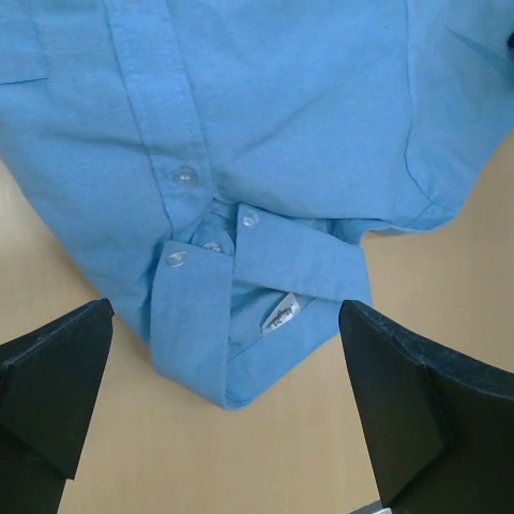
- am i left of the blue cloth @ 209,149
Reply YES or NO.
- NO
